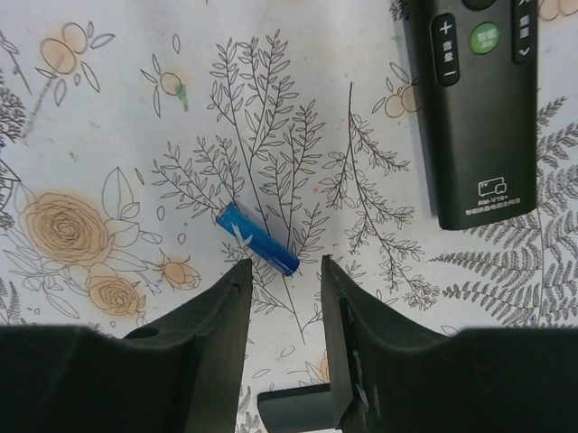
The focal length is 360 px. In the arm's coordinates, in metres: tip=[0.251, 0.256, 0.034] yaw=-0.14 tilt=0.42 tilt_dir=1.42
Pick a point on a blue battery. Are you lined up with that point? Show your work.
Blue battery: at (231, 220)
Where the gripper would land: (286, 246)
Gap right in the picture: about -0.024 m
Gap up in the picture: about 0.014 m
Picture right, in the arm's axes = (cos(yaw), sin(yaw)) = (cos(-0.14), sin(-0.14)) = (0.990, -0.140)
Picture up, in the arm's axes = (-sin(yaw), cos(yaw)) = (0.140, 0.990)
Move = gap right * picture right + gap up * picture up = -0.024 * (0.990, -0.140) + 0.014 * (0.140, 0.990) = (-0.022, 0.017) m
New position = tip + move = (0.251, 0.256) + (-0.022, 0.017) = (0.229, 0.273) m
Length of the move = sqrt((-0.022)^2 + 0.017^2) = 0.028 m
Lined up (within 0.02 m)? 0.028 >= 0.02, so no
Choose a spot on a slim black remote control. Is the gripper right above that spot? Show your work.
Slim black remote control: at (476, 45)
Where the gripper would land: (286, 246)
Gap right in the picture: about 0.063 m
Gap up in the picture: about 0.084 m
Picture right, in the arm's axes = (cos(yaw), sin(yaw)) = (cos(-0.14), sin(-0.14)) = (0.990, -0.140)
Picture up, in the arm's axes = (-sin(yaw), cos(yaw)) = (0.140, 0.990)
Move = gap right * picture right + gap up * picture up = 0.063 * (0.990, -0.140) + 0.084 * (0.140, 0.990) = (0.074, 0.074) m
New position = tip + move = (0.251, 0.256) + (0.074, 0.074) = (0.325, 0.330) m
Length of the move = sqrt(0.074^2 + 0.074^2) = 0.105 m
Lined up (within 0.02 m)? 0.105 >= 0.02, so no
